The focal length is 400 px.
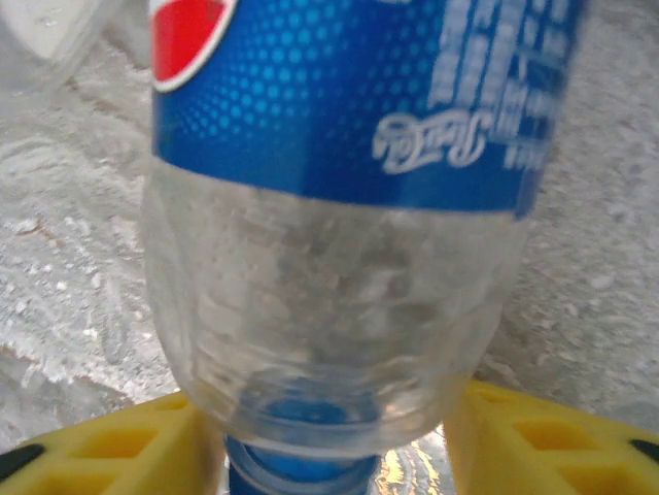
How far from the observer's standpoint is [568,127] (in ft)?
0.26

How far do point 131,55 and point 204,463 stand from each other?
10.3 cm

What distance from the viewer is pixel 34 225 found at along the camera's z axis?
0.13m

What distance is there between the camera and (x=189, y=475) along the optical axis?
69 millimetres

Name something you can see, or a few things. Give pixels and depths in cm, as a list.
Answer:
- Pepsi bottle (340, 258): 5.5 cm

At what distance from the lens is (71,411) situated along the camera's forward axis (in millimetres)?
140

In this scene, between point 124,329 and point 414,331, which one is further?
point 124,329

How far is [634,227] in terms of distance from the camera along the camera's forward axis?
0.259 ft

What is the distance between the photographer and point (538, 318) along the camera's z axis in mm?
88

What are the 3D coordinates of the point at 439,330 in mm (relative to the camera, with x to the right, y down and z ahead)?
(17, 13, 62)

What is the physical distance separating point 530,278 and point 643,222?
23 millimetres

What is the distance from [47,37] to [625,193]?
6.01 inches

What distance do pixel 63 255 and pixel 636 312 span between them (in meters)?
0.16

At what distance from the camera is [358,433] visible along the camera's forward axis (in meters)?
0.07

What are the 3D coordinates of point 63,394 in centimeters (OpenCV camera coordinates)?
(-9.4, 5.2, 14.0)

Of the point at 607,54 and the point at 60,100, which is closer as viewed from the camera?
the point at 607,54

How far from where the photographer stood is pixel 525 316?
0.09 metres
